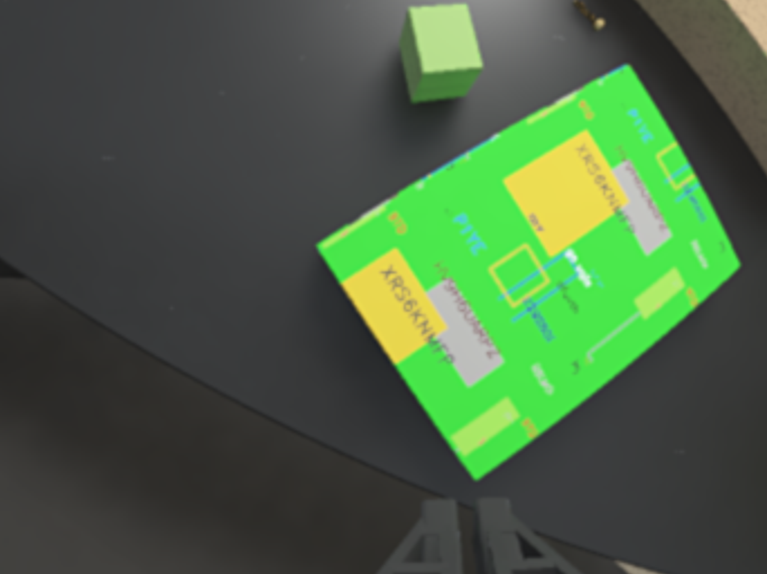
* **TCP lateral offset to the block at (438, 52):** Left: 0.4 centimeters.
* **horizontal and vertical fingertip correction for the box at (756, 23):** Right: 17.2 centimeters, then up: 18.1 centimeters.
* **estimated depth of the bolt:** 25.2 centimeters.
* **offset from gripper axis to the bolt:** Right: 8.1 centimeters, then up: 18.2 centimeters.
* **Euclidean distance to the book from fingertips:** 13.0 centimeters.
